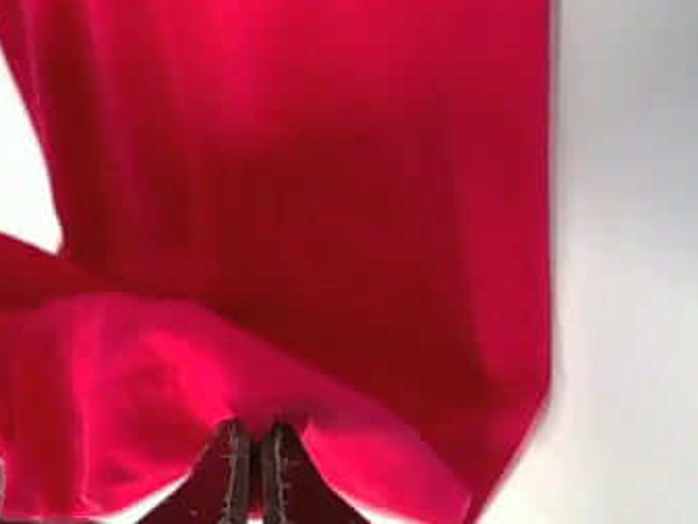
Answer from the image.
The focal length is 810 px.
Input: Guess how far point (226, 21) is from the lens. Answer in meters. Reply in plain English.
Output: Depth: 0.233m.
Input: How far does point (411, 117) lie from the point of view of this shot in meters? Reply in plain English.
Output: Roughly 0.217m.
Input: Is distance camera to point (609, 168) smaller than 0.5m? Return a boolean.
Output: true
